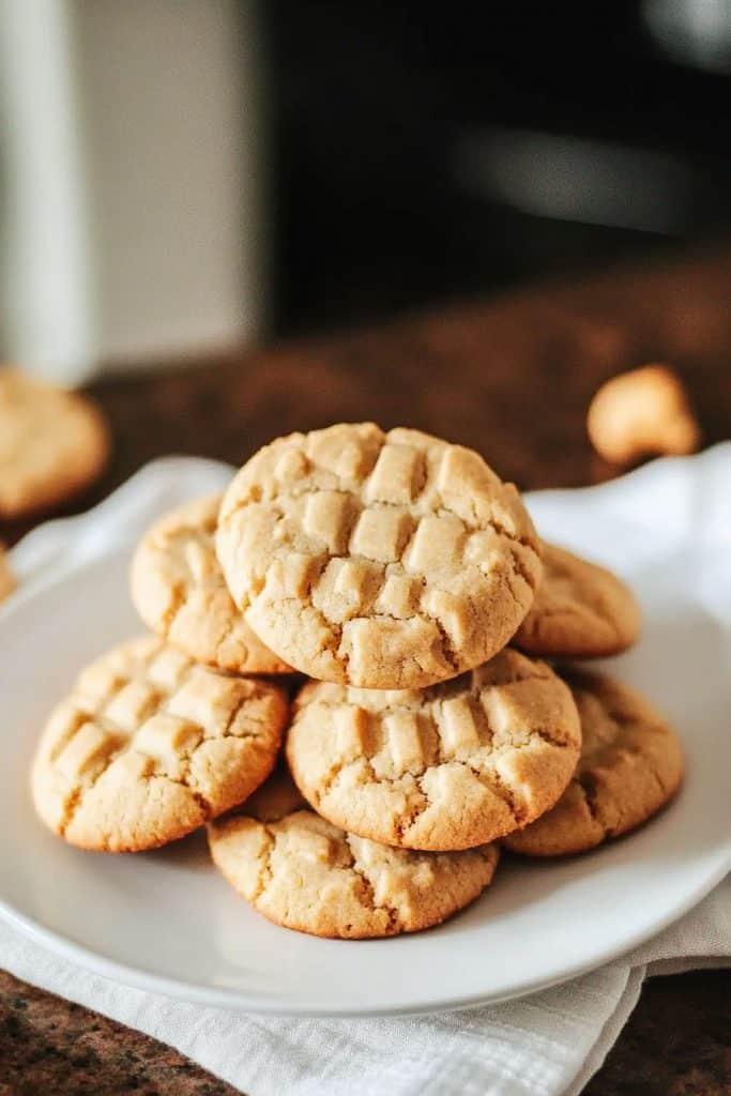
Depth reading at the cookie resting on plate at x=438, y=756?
39.2 centimetres
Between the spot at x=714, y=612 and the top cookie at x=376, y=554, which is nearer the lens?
the top cookie at x=376, y=554
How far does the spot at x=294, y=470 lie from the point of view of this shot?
41.7 centimetres
